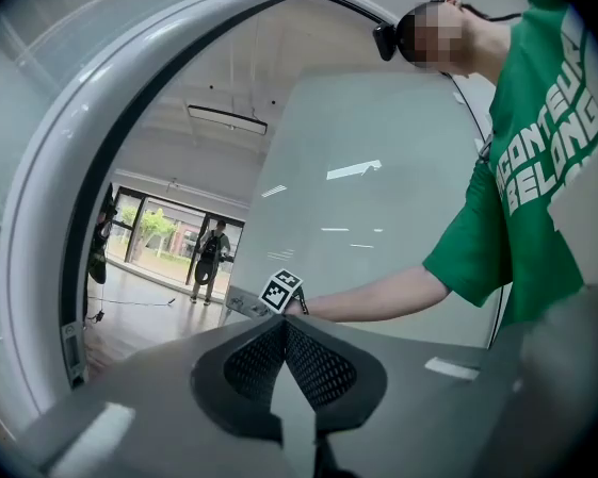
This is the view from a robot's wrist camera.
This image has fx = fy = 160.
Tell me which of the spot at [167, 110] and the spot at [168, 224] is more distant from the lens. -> The spot at [168, 224].
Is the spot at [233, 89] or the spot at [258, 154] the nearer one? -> The spot at [233, 89].
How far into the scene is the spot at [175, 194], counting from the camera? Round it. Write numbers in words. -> Two hundred sixty-one centimetres.
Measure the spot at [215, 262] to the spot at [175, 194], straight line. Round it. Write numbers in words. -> One hundred sixty-five centimetres.
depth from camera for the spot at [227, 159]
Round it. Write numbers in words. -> Two hundred eighty centimetres.
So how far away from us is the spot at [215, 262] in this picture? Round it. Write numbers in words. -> Two hundred sixty-five centimetres.
